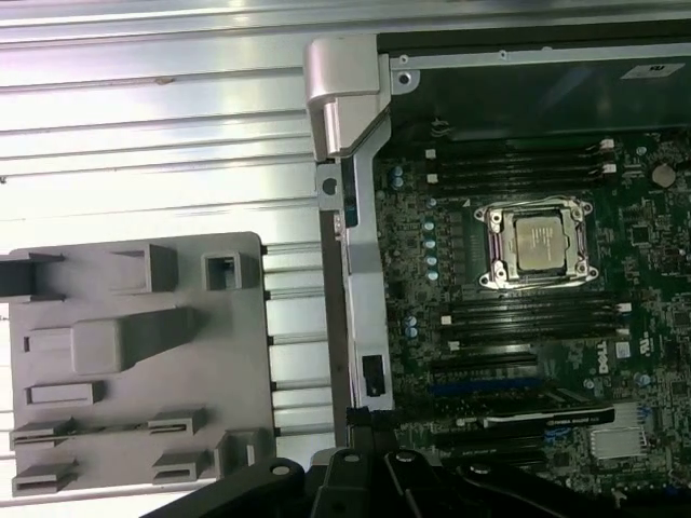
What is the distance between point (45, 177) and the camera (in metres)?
0.38

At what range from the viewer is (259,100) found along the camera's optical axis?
1.245ft

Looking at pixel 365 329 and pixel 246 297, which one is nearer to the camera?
pixel 365 329

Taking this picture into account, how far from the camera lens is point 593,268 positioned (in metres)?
0.36

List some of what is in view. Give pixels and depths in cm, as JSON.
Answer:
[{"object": "fixture", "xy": [135, 357], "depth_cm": 24.7}, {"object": "CPU socket", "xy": [537, 243], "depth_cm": 35.4}]

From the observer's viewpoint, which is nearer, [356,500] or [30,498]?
[356,500]

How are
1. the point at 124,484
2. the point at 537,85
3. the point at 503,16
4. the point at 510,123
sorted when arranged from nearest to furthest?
the point at 537,85 < the point at 510,123 < the point at 124,484 < the point at 503,16

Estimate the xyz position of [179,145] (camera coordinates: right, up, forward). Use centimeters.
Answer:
(-14.5, 10.7, 37.7)

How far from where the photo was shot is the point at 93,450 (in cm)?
35.8

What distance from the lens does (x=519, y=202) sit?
1.179 feet

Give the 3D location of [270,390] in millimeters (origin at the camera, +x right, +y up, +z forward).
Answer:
(-63, -107, 366)

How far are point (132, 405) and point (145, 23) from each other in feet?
1.11

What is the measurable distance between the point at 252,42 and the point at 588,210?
33.0 cm

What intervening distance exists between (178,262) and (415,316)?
206 mm

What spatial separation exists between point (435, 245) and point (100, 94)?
0.32 m

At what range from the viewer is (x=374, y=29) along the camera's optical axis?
0.38 m

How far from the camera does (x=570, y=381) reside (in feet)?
1.17

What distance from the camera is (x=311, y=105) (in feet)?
0.72
